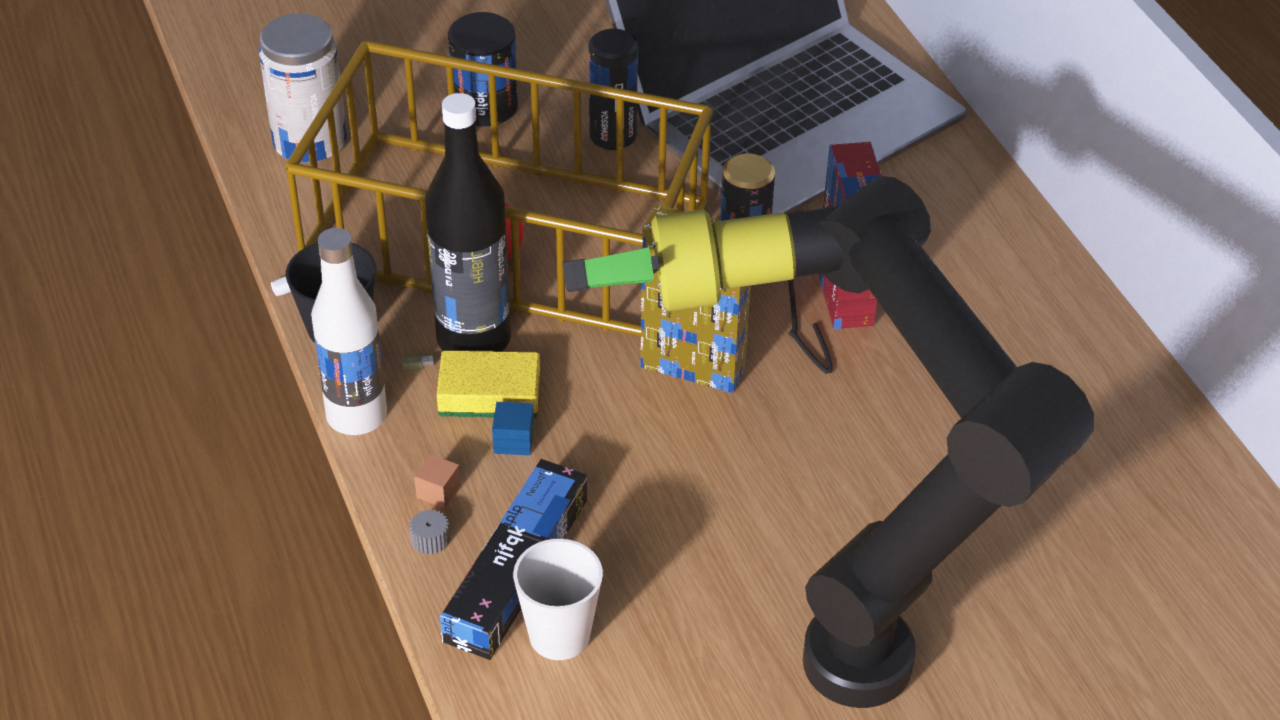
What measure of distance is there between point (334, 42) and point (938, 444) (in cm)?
78.0

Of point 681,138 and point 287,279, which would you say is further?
point 681,138

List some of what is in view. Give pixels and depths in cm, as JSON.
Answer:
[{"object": "can", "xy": [488, 48], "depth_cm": 227.9}, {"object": "jar", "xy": [300, 81], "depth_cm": 222.1}]

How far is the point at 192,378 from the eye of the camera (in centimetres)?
322.7

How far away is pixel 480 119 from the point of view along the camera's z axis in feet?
7.69

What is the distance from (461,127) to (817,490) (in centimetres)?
47.9

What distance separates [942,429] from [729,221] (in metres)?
0.36

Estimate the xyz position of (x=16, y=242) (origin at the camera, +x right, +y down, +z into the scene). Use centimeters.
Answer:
(-102.5, -19.3, 343.6)

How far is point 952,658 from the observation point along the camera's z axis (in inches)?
73.03

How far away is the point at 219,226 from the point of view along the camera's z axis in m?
3.47

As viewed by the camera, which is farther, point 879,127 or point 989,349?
point 879,127

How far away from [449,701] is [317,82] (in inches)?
29.33

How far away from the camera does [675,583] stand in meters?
1.91

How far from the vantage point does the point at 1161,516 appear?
6.468 ft

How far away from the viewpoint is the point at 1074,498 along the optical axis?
78.18 inches

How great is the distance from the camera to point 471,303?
2043mm

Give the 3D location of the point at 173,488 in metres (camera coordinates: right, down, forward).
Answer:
(-0.686, 0.189, 3.072)

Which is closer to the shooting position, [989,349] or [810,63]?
[989,349]
